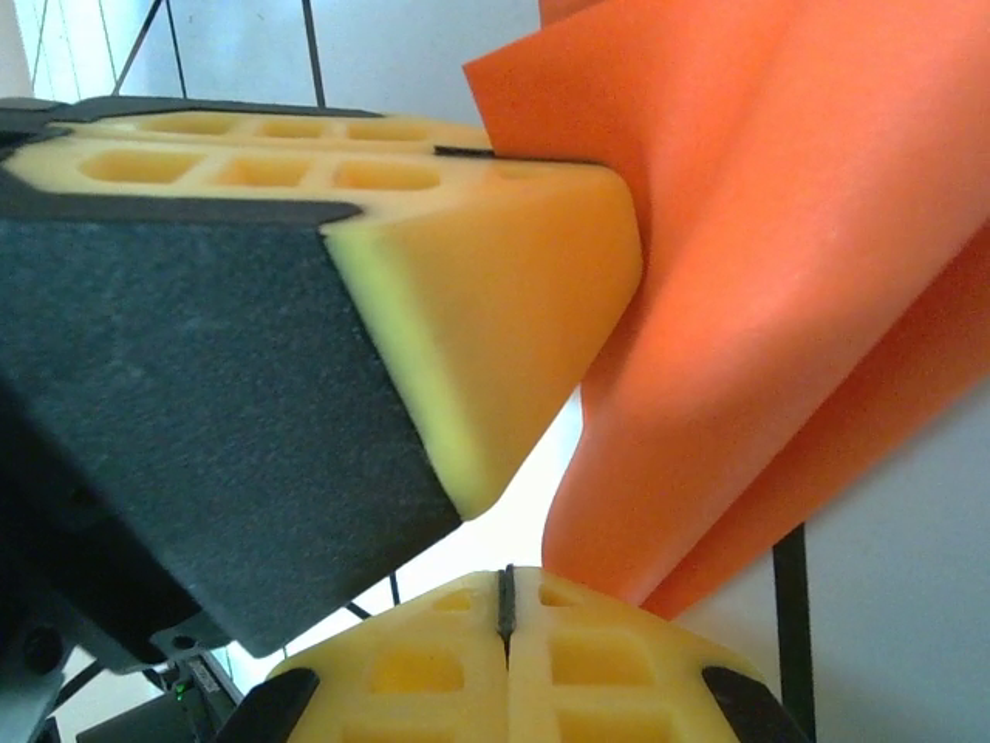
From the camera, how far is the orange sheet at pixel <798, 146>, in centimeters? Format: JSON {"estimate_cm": 5.4}
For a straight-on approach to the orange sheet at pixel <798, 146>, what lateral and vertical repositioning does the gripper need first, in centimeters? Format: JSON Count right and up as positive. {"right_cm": 2.5, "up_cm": 6.7}
